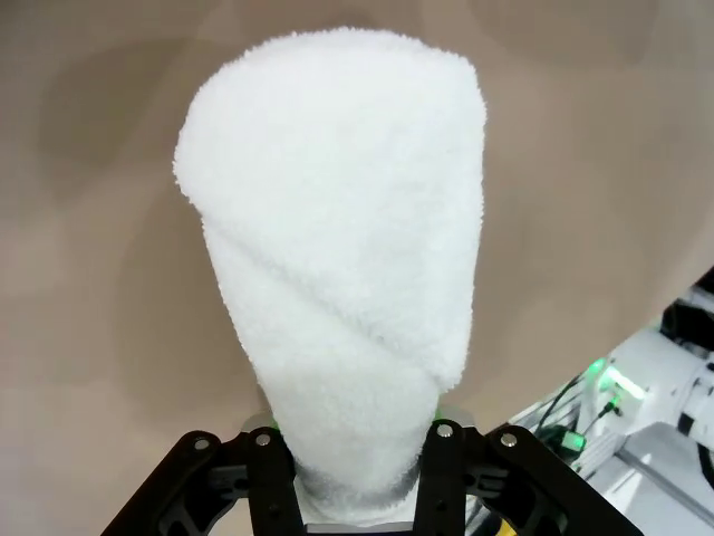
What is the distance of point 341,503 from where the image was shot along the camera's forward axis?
0.11 meters

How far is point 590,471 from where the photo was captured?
673 millimetres

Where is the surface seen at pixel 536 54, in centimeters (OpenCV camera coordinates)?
(10.1, -12.4, 18.9)

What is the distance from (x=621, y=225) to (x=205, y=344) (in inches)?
11.30

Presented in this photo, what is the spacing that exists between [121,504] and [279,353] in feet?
0.60

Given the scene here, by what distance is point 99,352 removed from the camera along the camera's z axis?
153 mm

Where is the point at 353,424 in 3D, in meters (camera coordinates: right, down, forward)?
(-0.001, 0.037, 0.094)

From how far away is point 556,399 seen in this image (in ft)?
1.68

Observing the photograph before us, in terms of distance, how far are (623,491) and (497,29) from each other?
103.5cm

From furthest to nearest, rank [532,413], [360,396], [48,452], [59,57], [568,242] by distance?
[532,413]
[568,242]
[48,452]
[59,57]
[360,396]

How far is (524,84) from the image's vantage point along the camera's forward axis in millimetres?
192

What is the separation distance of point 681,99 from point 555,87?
19.6cm

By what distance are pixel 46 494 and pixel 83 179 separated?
17.9 centimetres

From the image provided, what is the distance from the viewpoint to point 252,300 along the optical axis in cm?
8.6

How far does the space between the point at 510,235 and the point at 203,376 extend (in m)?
0.18

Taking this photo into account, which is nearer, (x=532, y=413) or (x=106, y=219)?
(x=106, y=219)

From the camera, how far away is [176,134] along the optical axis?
0.14 meters

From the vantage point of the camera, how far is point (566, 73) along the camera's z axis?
0.20 meters

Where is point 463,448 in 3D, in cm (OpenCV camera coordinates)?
(2.8, 4.6, 9.9)

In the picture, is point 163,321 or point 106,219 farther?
point 163,321

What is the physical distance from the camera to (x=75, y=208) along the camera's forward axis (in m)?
0.13

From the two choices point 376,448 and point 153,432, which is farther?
point 153,432

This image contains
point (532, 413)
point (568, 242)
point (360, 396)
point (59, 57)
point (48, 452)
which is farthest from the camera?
point (532, 413)
